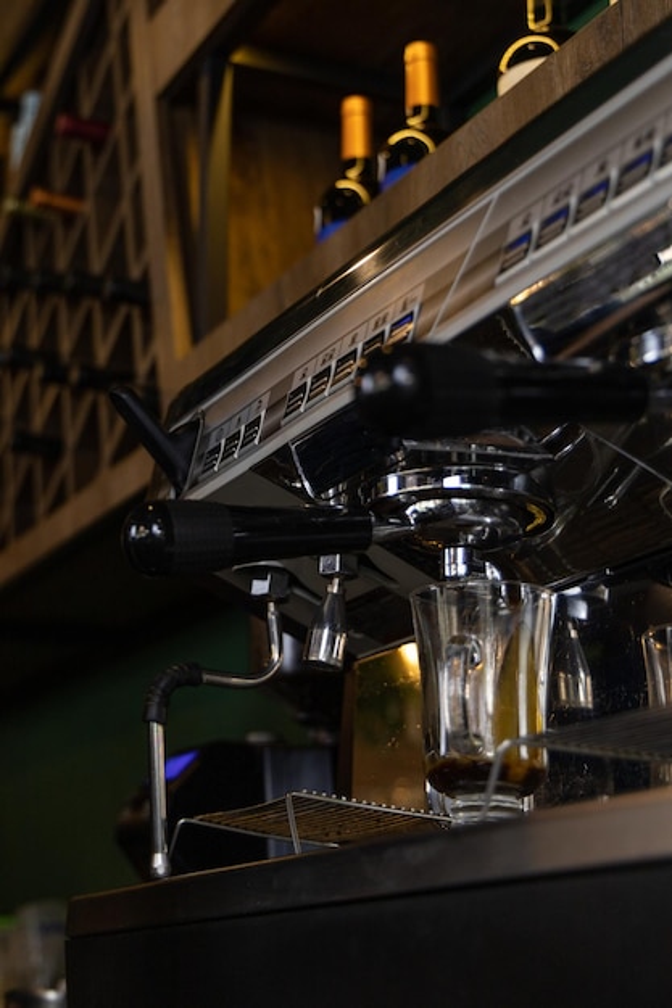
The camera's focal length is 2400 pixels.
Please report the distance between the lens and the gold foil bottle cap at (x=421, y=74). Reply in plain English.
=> Its depth is about 201 cm.
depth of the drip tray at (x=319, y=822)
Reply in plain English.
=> That's 154 cm.
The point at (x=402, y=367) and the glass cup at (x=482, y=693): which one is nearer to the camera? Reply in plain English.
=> Going with the point at (x=402, y=367).
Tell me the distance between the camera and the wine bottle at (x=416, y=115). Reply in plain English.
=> The wine bottle at (x=416, y=115) sits about 208 cm away.
